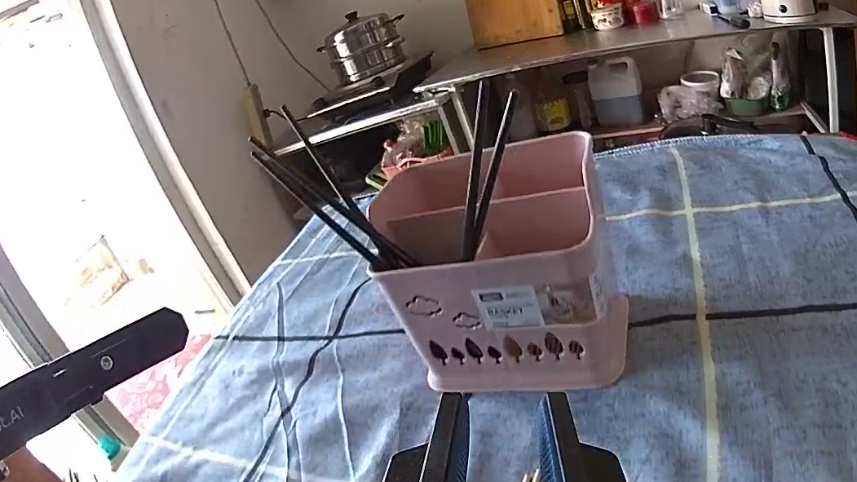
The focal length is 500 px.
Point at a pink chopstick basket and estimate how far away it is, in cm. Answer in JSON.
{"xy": [536, 315], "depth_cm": 30.5}
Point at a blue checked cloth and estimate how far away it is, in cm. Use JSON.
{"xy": [812, 378], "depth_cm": 26.5}
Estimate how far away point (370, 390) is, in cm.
38.6
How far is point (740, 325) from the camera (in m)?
0.322
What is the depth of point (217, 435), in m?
0.397
